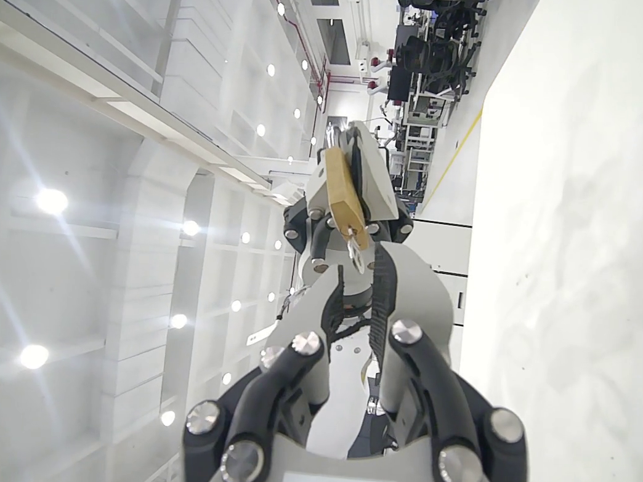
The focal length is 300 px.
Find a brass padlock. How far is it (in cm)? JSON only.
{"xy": [342, 192], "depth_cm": 13.3}
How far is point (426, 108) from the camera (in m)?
4.361
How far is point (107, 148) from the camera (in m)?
2.906
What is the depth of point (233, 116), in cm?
433.6
